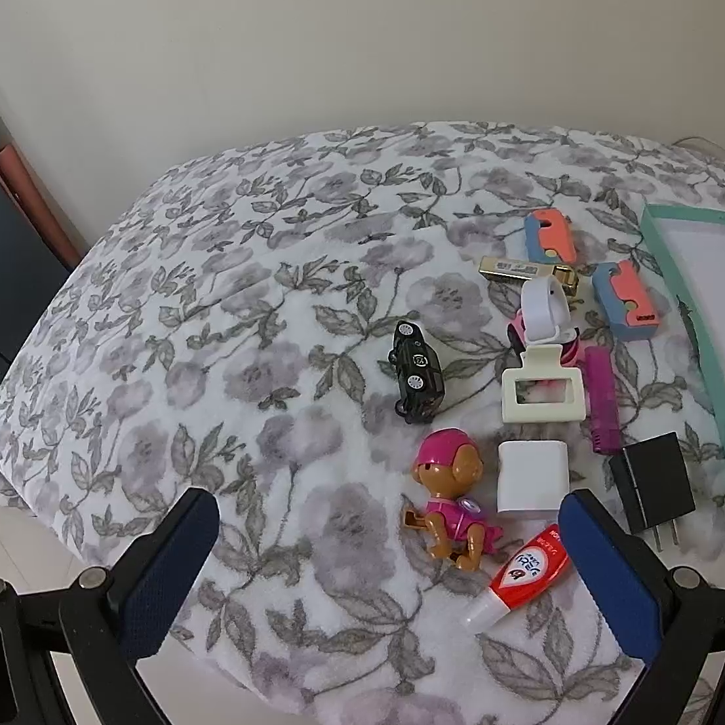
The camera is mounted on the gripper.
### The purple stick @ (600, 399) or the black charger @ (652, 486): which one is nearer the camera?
the black charger

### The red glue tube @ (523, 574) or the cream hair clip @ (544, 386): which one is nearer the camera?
the red glue tube

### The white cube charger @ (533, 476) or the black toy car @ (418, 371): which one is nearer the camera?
the white cube charger

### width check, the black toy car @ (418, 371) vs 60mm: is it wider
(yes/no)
no

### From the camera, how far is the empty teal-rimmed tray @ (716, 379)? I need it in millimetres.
213mm

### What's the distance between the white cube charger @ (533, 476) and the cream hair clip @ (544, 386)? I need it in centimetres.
6.2cm

